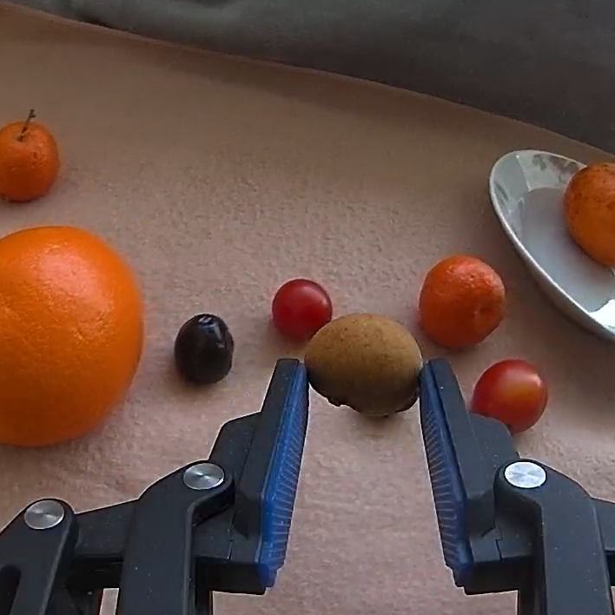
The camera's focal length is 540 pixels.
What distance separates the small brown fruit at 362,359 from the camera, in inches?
The depth is 4.5 in.
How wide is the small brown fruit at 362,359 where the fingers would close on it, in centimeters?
Around 2.6 cm across.
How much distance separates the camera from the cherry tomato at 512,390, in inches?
The cherry tomato at 512,390 sits about 8.0 in away.
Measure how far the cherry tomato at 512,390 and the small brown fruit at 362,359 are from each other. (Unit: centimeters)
Estimated: 11.2 cm.
